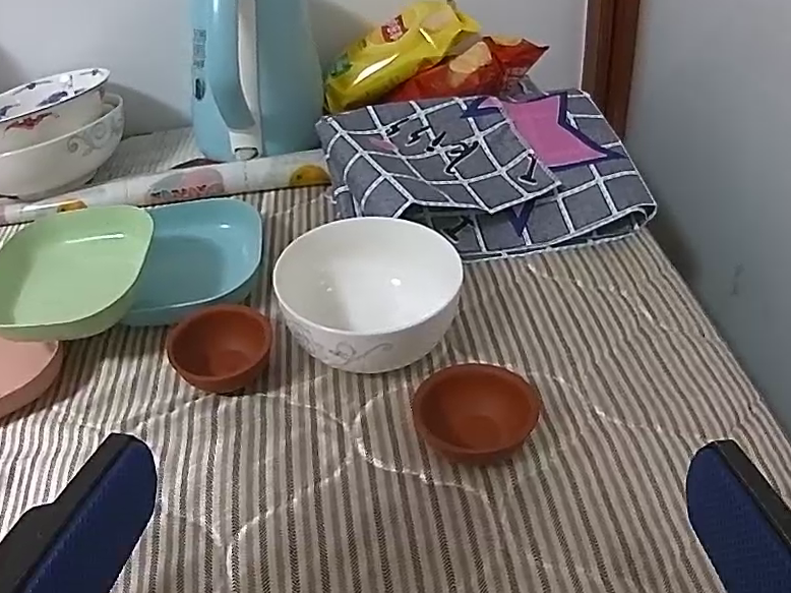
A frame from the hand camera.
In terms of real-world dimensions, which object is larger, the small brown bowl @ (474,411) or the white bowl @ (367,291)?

white bowl

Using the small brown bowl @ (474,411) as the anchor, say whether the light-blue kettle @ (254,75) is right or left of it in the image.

left

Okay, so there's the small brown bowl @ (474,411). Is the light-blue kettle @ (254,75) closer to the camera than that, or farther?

farther

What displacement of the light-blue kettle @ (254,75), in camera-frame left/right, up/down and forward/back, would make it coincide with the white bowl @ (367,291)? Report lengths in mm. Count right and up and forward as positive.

(122, -201, -123)

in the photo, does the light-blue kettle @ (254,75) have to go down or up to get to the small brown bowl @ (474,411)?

down

